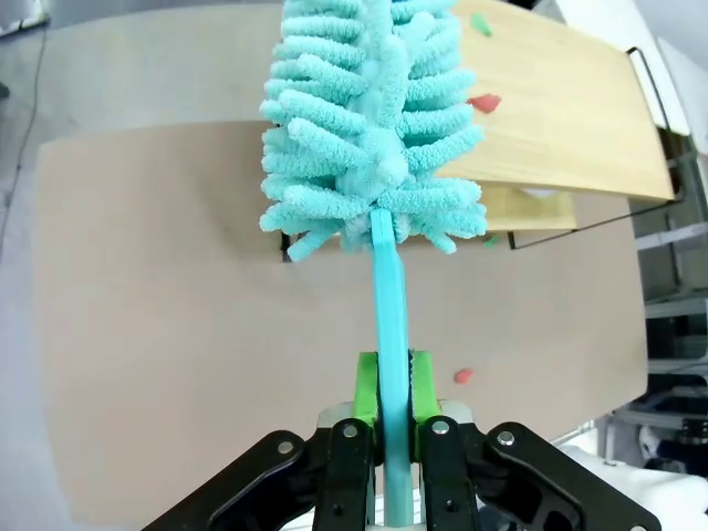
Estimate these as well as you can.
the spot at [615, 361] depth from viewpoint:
736 millimeters
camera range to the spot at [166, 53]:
1419 millimeters
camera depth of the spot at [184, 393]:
506 millimeters
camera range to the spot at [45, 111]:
1234 millimeters
